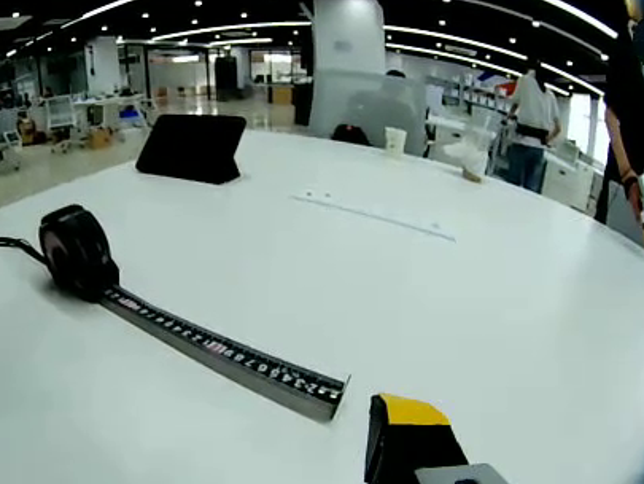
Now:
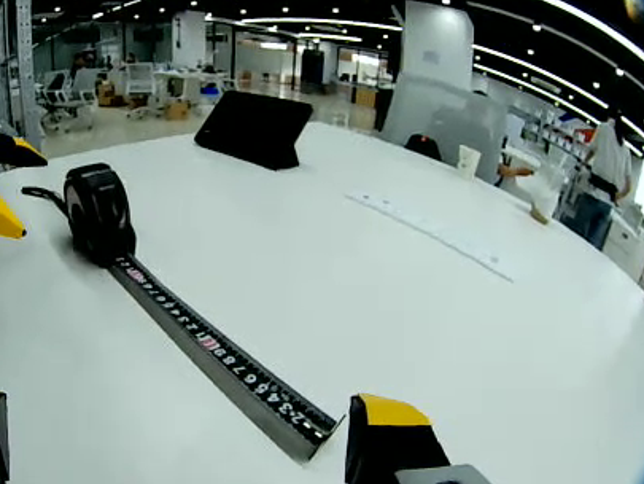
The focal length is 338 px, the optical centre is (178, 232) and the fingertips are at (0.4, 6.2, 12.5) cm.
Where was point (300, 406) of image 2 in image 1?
[311, 378]
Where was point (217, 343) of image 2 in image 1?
[223, 346]
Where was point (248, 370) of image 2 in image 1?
[258, 361]
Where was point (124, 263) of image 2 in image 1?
[114, 295]
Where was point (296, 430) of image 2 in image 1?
[313, 397]
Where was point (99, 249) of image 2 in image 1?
[87, 286]
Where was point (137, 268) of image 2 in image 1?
[127, 297]
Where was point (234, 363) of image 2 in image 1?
[244, 359]
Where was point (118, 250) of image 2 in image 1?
[105, 284]
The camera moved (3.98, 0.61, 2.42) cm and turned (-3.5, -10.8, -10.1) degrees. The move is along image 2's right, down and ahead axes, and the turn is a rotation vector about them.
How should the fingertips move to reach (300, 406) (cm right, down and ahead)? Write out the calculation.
In image 1: (311, 378)
Lens distortion: large, but it mostly cancels out here
With the camera's turn undone = (311, 378) rotated by (3.5, 10.8, 10.1) degrees = (357, 394)
Shift in x = 357 - 300 = 57 px
Pixels from centre = 357 - 178 = 179 px
Depth = (focal length * move right - pixels from centre * move ahead) / shift = (338 * 3.98 - 179 * 2.42) / 57 = (1345.24 - 433.18) / 57 = 912.06 / 57 = 16.0 cm
Right of the camera ~ 6.8 cm
Down from the camera ~ 9.5 cm
Offset = (right, down, depth) - fingertips = (6.8, 9.5, 16.0) - (0.4, 6.2, 12.5) = (6.4, 3.3, 3.5) cm
Between the fingers? no
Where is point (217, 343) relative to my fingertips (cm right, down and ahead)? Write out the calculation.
In image 1: (223, 346)
Lens distortion: small
With the camera's turn undone = (223, 346) rotated by (3.5, 10.8, 10.1) degrees = (269, 339)
Shift in x = 269 - 217 = 52 px
Pixels from centre = 269 - 178 = 91 px
Depth = (focal length * move right - pixels from centre * move ahead) / shift = (338 * 3.98 - 91 * 2.42) / 52 = (1345.24 - 220.22) / 52 = 1125.02 / 52 = 21.6 cm
Right of the camera ~ 2.6 cm
Down from the camera ~ 7.4 cm
Offset = (right, down, depth) - fingertips = (2.6, 7.4, 21.6) - (0.4, 6.2, 12.5) = (2.2, 1.2, 9.1) cm
Between the fingers? no
